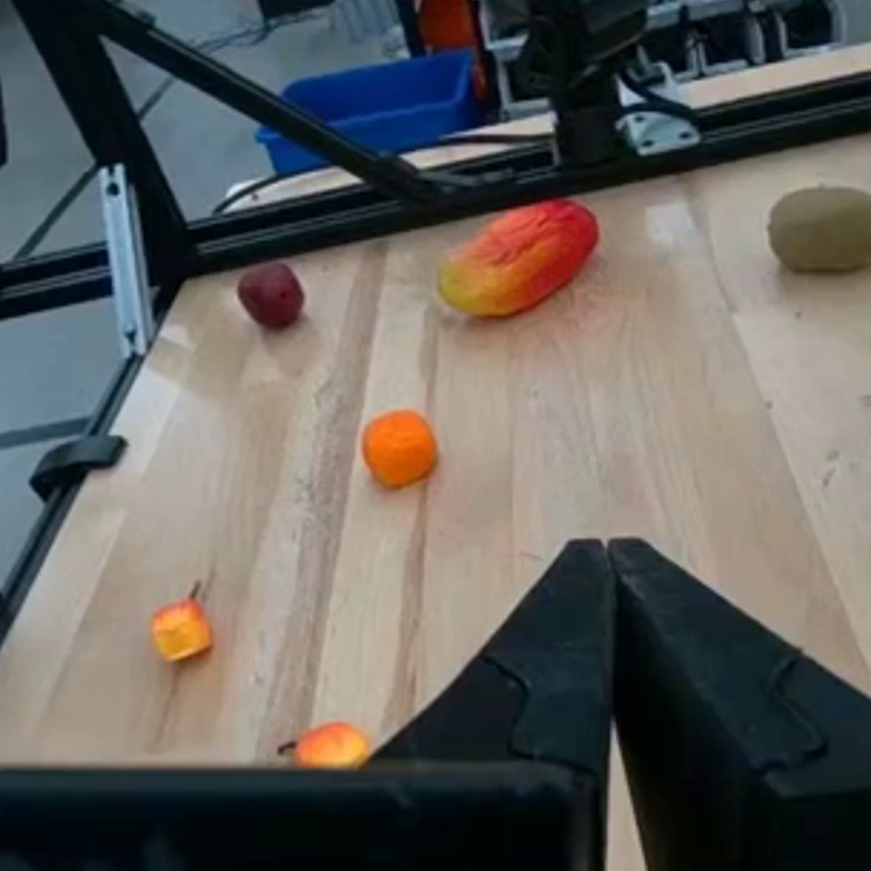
The camera is separated from the large red-yellow oblong fruit at (522, 259) by 61cm.
Along its longest axis, the large red-yellow oblong fruit at (522, 259) measures 12cm.
The estimated width of the large red-yellow oblong fruit at (522, 259) is 6cm.
In the real scene, the large red-yellow oblong fruit at (522, 259) and the brown oval toy fruit at (829, 222) are separated by 19cm, point to point.
